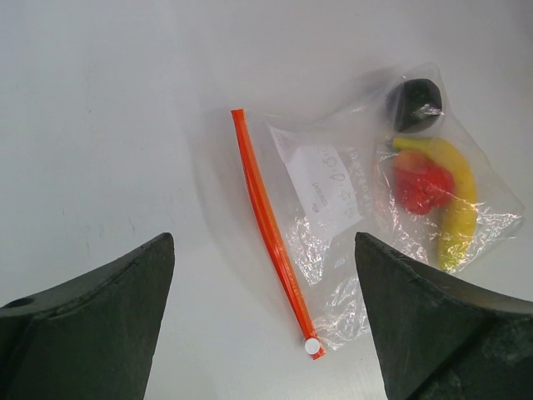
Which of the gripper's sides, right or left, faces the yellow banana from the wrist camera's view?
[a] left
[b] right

b

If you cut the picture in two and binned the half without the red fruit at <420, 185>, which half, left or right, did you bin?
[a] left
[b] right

a

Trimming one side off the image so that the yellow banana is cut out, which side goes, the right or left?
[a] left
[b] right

b

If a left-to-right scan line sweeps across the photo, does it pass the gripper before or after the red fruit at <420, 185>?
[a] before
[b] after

a

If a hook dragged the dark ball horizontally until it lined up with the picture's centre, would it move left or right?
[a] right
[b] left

b

